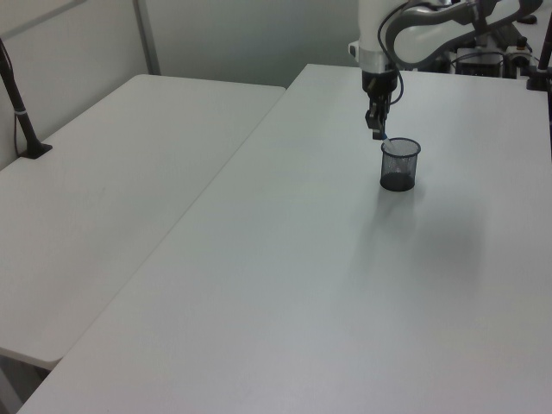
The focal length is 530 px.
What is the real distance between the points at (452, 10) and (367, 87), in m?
0.267
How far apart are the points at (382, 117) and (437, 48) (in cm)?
26.3
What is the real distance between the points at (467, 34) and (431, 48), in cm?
6.2
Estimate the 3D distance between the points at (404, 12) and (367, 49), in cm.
12.5
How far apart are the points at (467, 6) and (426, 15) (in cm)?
6.7
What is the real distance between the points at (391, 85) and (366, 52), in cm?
9.5
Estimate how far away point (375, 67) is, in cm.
106.4
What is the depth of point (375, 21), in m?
1.000
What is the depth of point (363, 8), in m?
1.001
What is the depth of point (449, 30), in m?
0.889
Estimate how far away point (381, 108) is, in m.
1.143
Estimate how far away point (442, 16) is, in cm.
88.5
